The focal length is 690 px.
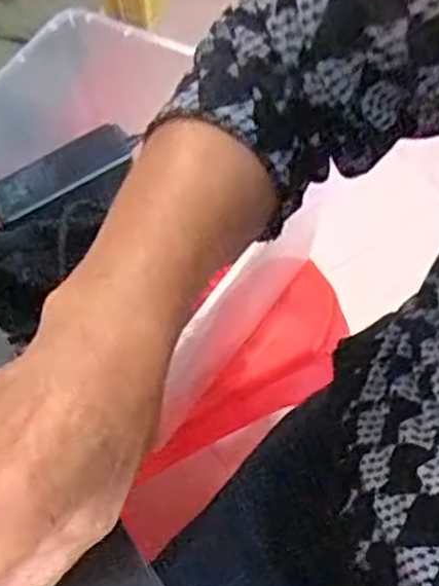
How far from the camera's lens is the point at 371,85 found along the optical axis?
327 millimetres

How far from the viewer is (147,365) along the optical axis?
0.23 meters

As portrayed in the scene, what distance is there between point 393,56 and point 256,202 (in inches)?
2.89

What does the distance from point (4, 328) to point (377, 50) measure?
29.1 cm

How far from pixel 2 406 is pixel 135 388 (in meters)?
0.04

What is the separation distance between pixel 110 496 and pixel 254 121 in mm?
176

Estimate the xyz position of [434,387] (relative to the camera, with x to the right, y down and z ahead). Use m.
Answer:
(0.091, 0.043, 0.306)

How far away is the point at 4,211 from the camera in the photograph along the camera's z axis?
2.062 feet

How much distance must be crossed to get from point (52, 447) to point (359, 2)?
0.668ft

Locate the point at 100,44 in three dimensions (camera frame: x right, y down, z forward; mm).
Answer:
(-113, -216, 693)

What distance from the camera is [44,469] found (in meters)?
0.20

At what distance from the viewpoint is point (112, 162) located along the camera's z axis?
25.94 inches

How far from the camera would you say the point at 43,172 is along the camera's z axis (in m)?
0.65

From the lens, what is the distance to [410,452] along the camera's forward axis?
12.38 inches

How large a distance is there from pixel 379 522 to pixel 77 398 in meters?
0.17

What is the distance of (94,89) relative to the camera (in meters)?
0.71

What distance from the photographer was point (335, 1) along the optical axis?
30.3 centimetres

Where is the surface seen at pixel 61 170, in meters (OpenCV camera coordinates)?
(-0.146, -0.105, 0.656)
